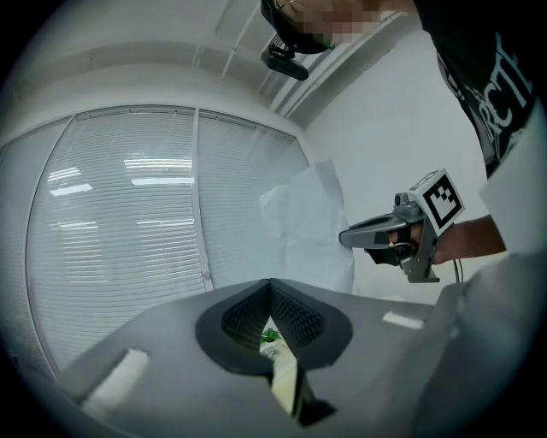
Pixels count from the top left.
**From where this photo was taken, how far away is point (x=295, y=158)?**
1.215 m

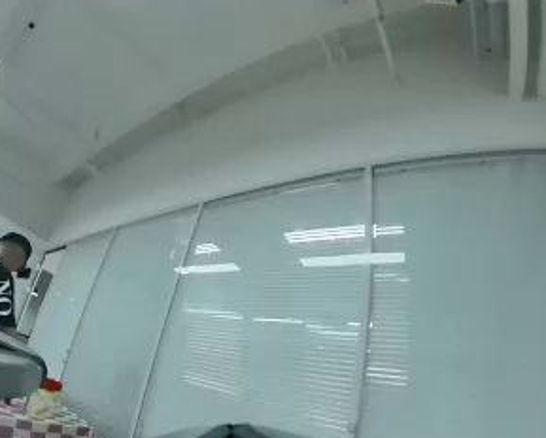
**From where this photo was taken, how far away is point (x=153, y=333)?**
1.420 m

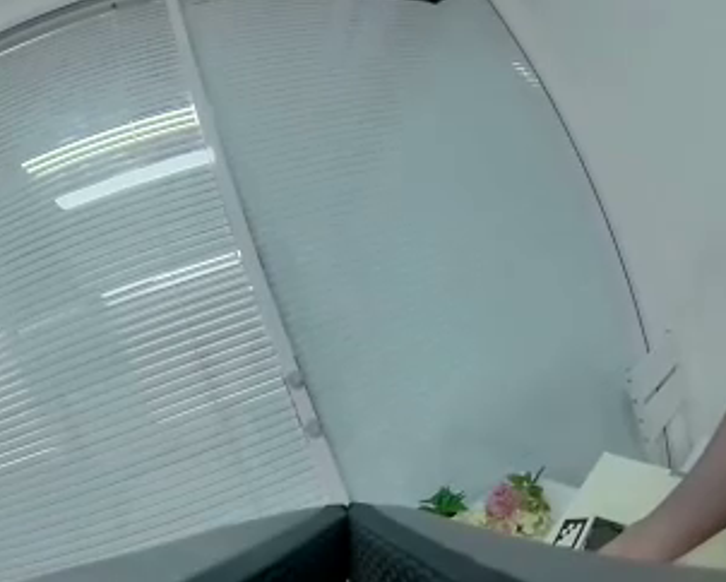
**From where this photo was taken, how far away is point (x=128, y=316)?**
0.648 m

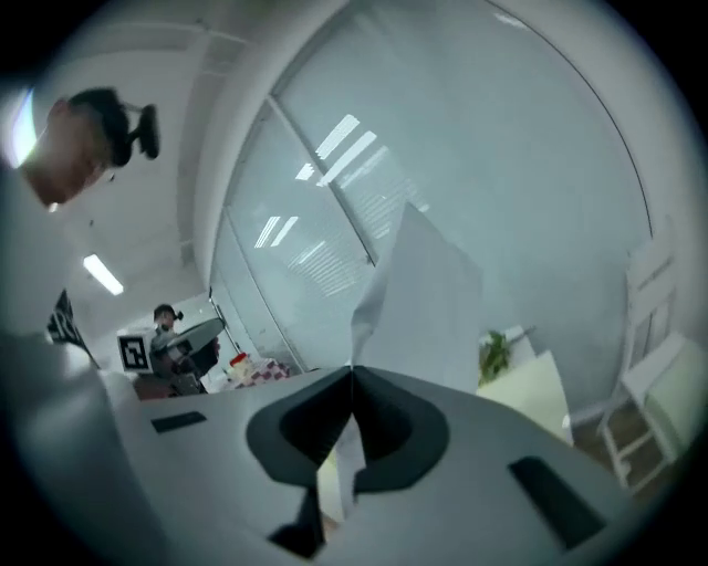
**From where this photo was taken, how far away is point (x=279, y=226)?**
0.923 m

